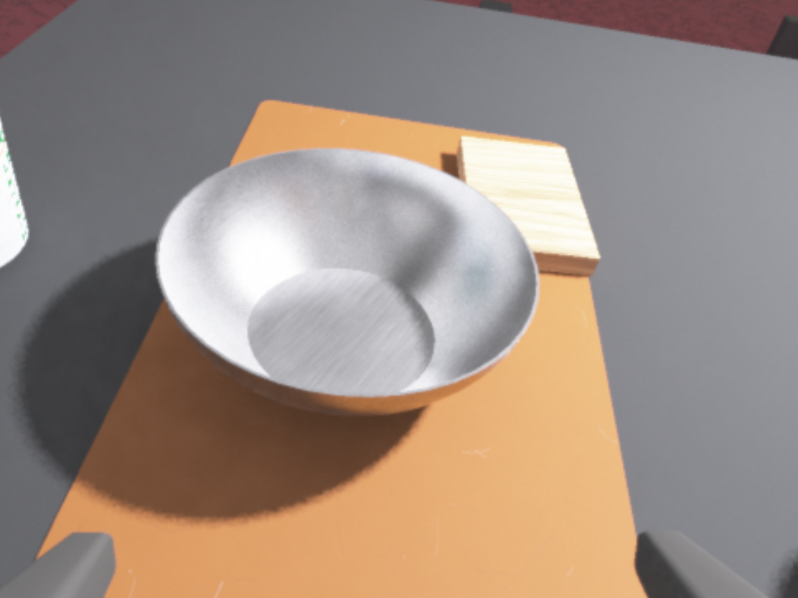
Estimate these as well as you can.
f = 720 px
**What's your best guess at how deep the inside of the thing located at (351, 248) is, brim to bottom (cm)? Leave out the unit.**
4.9

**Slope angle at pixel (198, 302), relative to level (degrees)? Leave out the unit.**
51

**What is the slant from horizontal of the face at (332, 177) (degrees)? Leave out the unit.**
64

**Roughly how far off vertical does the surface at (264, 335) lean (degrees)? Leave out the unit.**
90

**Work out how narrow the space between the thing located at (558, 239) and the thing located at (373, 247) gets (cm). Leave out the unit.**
2.4

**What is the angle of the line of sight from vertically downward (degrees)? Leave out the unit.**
48

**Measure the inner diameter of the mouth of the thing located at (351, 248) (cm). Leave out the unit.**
15.6

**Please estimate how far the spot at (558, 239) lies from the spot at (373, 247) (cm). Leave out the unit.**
10.1

